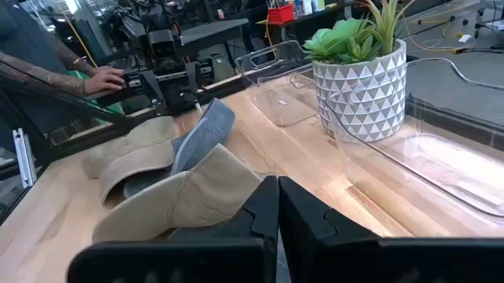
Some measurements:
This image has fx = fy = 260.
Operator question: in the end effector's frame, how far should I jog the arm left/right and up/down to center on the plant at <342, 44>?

Aligning the claw with the plant at <342, 44> in the end effector's frame takes 4.2 in to the right and 2.3 in up.

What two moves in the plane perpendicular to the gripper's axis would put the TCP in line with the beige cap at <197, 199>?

In the gripper's frame, pointing the fingers straight at the beige cap at <197, 199> calls for a shift of 2.7 in to the left and 3.3 in down.

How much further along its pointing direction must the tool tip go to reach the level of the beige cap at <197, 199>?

I'd say 4.7 in.

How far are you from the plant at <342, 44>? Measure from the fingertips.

11.8 in from the fingertips.

